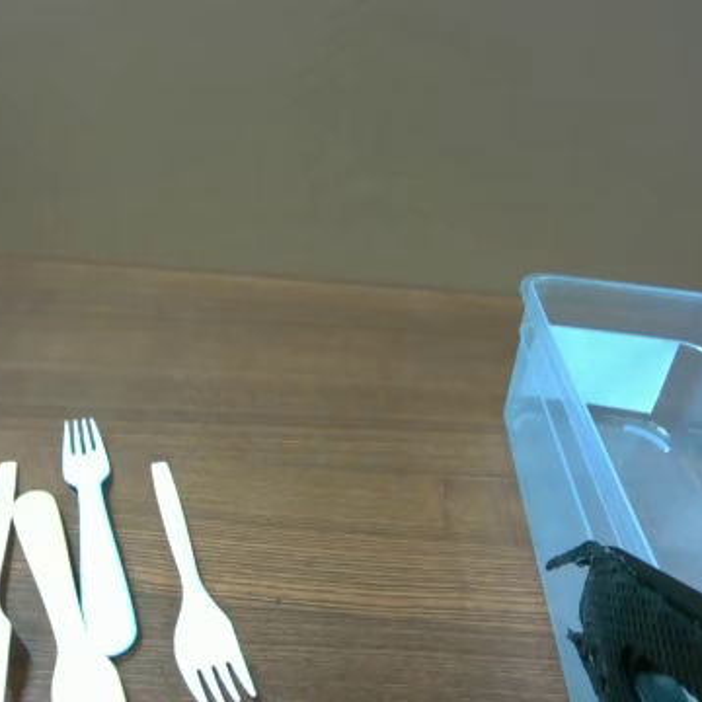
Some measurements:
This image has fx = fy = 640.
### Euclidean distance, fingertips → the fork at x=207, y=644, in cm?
around 19.9 cm

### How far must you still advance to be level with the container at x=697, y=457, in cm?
around 26.8 cm

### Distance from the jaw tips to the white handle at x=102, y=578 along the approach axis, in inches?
around 5.7 in

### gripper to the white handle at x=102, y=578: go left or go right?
left

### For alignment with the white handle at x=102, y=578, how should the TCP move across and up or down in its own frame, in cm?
left: 8.4 cm; down: 15.0 cm

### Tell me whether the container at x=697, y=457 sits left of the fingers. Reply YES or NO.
NO

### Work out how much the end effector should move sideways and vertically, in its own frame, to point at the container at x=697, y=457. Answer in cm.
right: 26.9 cm; down: 16.9 cm

